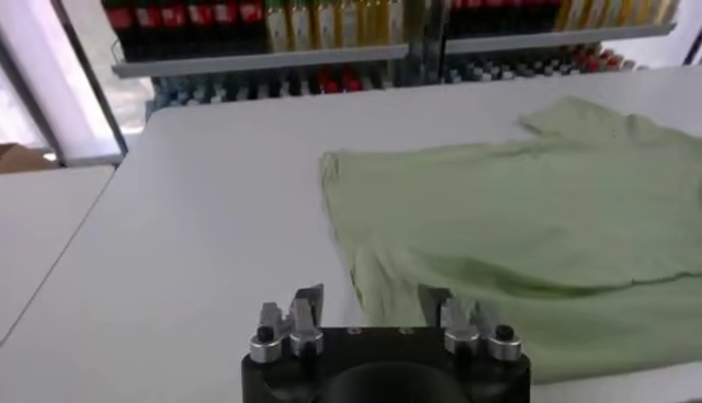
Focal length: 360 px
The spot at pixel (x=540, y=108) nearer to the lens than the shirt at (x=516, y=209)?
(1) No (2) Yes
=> 1
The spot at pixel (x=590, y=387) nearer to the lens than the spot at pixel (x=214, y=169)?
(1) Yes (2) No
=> 1
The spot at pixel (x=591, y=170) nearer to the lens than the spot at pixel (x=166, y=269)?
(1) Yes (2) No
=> 2
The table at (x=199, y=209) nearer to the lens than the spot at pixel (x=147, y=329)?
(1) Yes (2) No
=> 2
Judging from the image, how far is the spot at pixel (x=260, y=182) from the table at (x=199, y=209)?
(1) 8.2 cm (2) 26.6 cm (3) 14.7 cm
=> 1
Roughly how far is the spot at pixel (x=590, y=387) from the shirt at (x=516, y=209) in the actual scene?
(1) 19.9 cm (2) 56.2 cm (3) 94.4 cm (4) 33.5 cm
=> 1
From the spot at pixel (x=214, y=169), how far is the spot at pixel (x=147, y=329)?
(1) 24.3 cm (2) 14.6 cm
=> 1
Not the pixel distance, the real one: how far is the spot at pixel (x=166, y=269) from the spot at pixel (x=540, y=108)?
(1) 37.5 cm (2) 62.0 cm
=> 2
